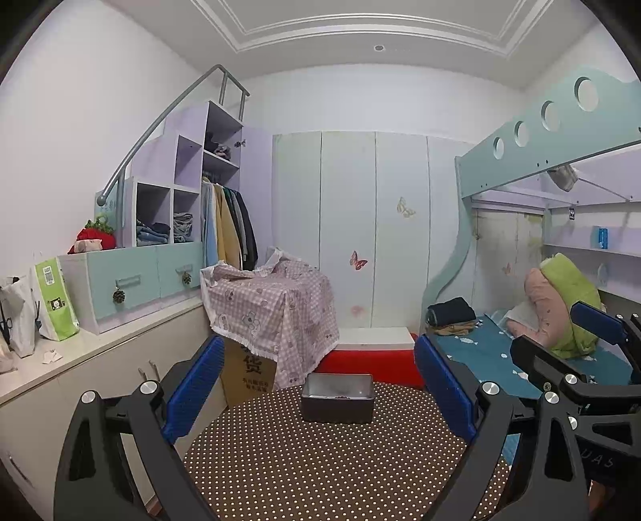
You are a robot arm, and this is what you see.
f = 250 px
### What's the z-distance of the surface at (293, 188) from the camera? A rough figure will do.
179 cm.

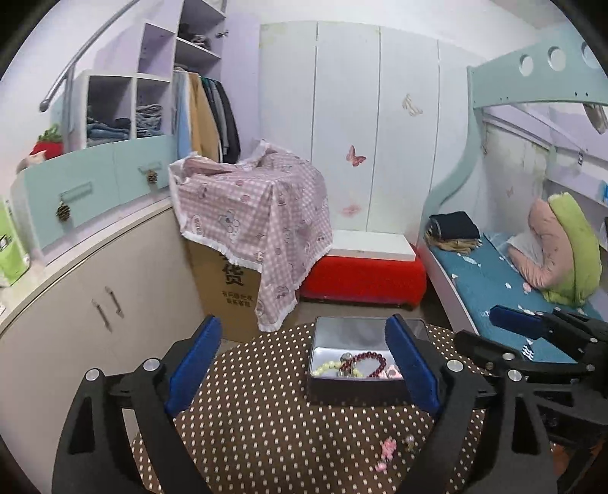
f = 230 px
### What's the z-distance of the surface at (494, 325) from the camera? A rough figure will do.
15 cm.

